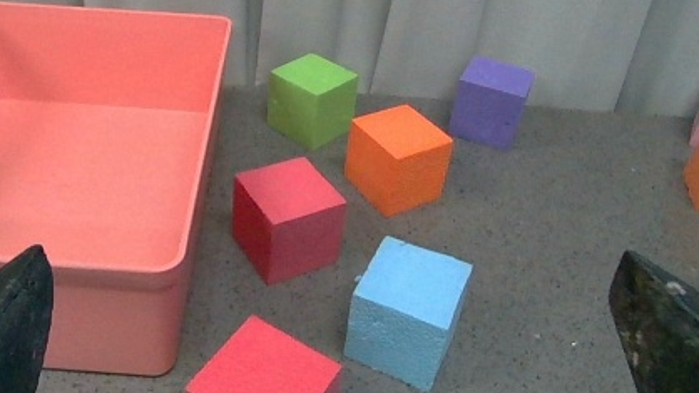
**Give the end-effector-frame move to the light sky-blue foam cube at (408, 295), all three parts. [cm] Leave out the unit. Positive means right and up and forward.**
(+7.6, -20.6, +22.1)

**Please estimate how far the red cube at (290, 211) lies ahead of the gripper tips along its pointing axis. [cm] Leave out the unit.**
29.6

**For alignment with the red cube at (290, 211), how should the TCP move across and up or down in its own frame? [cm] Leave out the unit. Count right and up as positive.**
(+0.7, -19.8)

